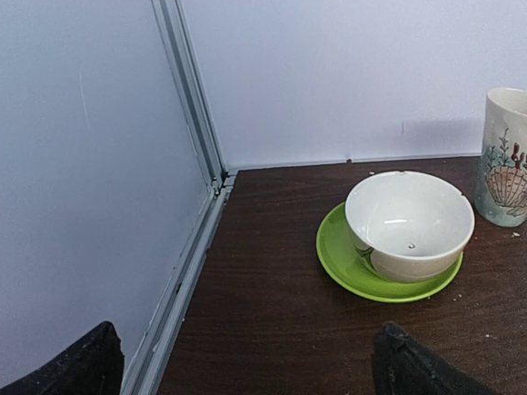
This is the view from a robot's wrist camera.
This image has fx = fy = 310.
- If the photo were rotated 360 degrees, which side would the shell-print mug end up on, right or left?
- right
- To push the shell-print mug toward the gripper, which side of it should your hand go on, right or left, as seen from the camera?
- right
